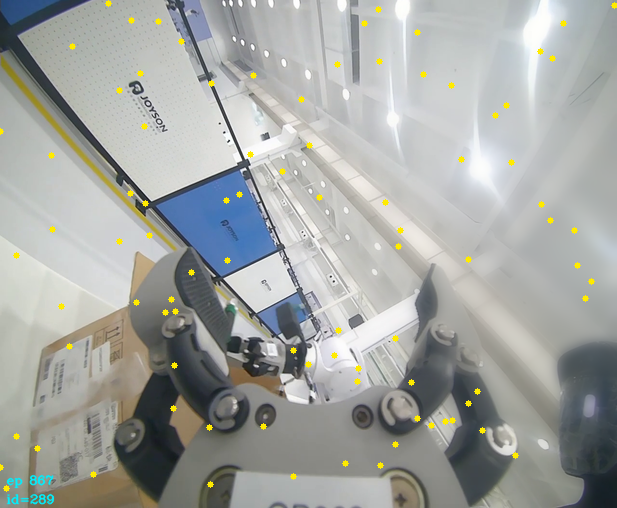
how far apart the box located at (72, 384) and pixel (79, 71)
About 2.31 m.
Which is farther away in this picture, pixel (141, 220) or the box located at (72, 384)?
Pixel (141, 220).
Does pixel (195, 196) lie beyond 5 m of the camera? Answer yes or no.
No.
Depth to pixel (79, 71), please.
About 1.45 m.
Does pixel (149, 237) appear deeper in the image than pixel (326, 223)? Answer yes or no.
No.
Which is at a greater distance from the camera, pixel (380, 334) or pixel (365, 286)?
Pixel (365, 286).
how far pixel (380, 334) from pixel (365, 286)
About 2.53 m.
